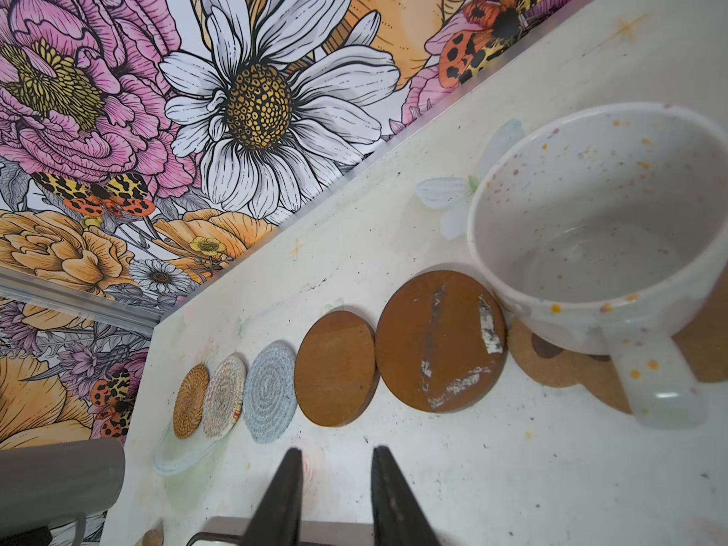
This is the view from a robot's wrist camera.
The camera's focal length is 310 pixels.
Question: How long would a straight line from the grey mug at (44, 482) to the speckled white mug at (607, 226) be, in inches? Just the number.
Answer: 20.7

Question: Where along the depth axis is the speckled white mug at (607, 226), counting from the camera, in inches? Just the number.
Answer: 8.2

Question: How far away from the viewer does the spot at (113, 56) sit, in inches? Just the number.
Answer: 12.2

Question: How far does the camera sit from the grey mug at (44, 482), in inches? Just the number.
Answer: 10.5

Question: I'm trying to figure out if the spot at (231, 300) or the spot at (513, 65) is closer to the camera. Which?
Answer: spot at (513, 65)

